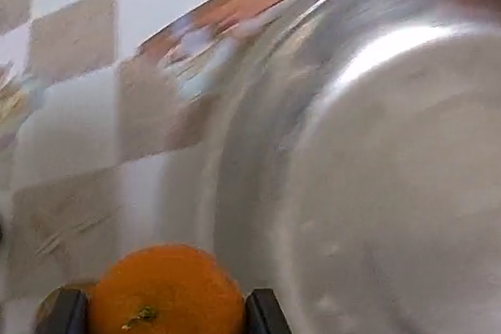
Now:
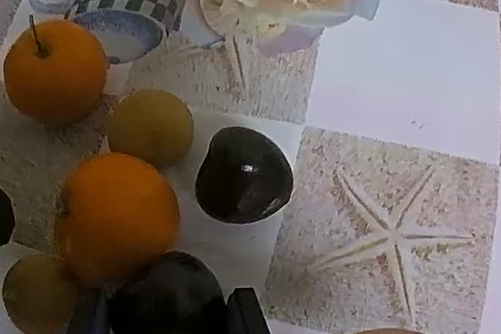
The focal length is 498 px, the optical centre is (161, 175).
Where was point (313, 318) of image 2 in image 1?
[31, 291]
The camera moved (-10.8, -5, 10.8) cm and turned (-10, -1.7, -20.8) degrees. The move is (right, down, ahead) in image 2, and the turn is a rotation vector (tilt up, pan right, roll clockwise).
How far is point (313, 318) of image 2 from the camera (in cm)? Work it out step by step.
Same point in image 1: (31, 291)
Lens distortion: too large to triangulate
Estimated depth ≈ 13.2 cm
